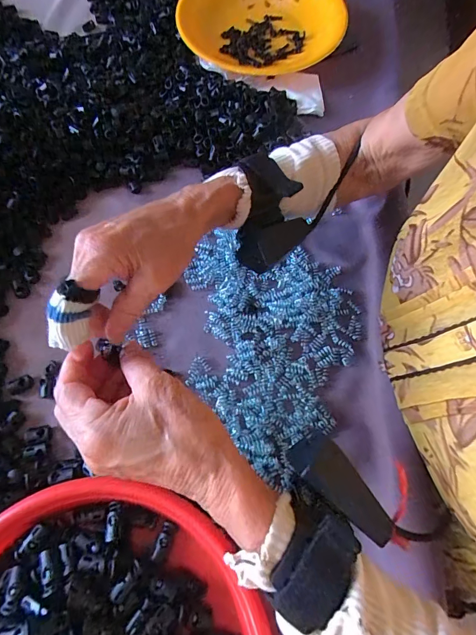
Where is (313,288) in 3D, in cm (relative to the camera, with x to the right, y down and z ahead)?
(7.9, -3.4, 39.0)

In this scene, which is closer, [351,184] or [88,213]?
[351,184]

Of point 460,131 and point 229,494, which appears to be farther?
point 460,131

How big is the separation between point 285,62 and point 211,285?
0.371 metres

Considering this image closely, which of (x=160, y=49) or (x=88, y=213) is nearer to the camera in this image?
(x=88, y=213)

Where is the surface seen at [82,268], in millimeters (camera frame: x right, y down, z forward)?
(-93, -30, 213)

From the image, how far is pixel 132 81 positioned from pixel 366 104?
0.322m

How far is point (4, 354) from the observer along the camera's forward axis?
357 millimetres

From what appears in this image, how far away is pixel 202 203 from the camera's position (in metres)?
0.252

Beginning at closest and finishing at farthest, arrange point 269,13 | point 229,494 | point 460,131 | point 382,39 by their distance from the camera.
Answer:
point 229,494 → point 460,131 → point 269,13 → point 382,39

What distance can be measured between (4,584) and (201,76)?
0.572 metres

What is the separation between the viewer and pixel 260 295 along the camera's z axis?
1.270ft

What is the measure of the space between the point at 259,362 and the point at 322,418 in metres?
0.075

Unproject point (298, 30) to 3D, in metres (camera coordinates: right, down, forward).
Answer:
(0.093, -0.443, 0.515)

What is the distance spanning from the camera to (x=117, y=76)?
0.436 meters

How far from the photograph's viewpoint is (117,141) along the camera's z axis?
0.410 meters

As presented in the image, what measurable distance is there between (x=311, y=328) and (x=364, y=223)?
146 millimetres

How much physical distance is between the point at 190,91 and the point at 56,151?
7.56 inches

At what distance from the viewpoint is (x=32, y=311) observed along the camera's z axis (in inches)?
14.95

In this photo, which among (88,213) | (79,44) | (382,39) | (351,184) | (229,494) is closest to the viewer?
(229,494)

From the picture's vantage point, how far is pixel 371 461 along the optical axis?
33.5 cm

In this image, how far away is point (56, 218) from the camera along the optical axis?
0.403 metres

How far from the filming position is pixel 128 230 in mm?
222
